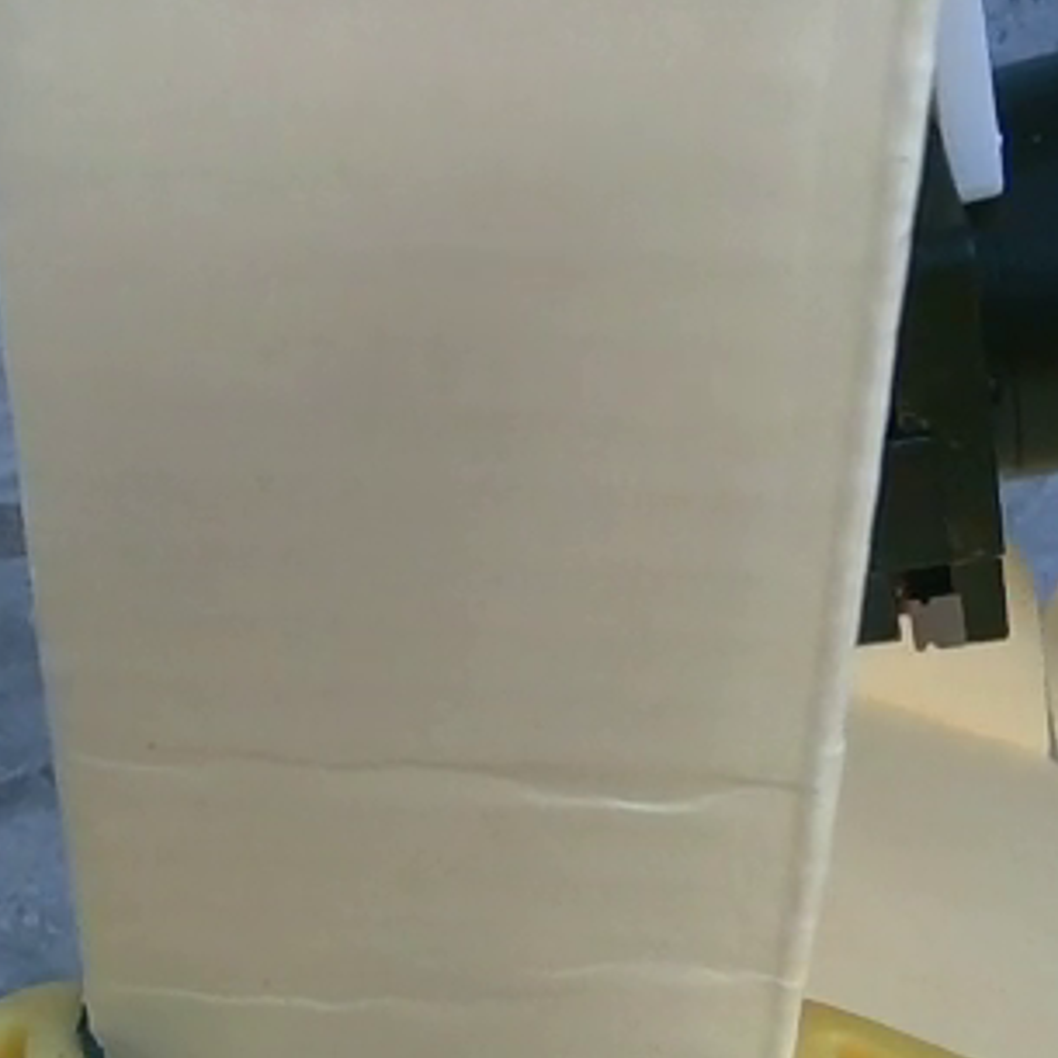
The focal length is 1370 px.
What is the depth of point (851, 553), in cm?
6.2
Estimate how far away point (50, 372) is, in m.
0.061
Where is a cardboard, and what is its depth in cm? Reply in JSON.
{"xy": [452, 102], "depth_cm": 5.5}
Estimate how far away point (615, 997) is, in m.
0.071
